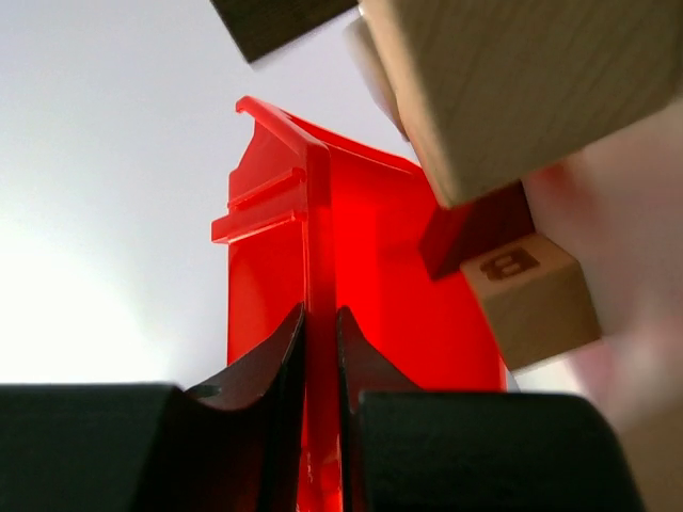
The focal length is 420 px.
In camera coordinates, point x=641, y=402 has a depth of 12.3 cm.
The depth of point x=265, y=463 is 6.1 cm.
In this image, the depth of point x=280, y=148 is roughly 15.4 cm.
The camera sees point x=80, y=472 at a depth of 3.0 cm.
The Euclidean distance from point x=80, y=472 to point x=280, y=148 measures 13.6 cm.
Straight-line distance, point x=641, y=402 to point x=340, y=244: 14.6 cm.
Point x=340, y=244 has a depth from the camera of 22.6 cm.
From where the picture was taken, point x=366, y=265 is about 23.2 cm away.
